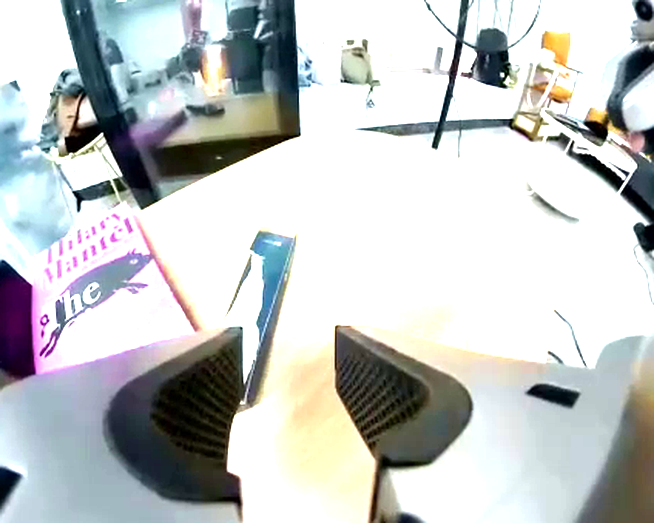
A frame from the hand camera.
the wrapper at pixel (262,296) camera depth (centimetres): 19.4
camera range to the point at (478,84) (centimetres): 139.7
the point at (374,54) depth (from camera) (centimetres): 97.0
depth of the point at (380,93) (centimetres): 114.3
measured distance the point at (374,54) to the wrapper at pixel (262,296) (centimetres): 142.9
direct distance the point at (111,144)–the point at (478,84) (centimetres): 232.9
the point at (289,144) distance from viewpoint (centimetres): 41.9
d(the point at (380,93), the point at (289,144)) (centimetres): 111.5
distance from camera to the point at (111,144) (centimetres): 27.0
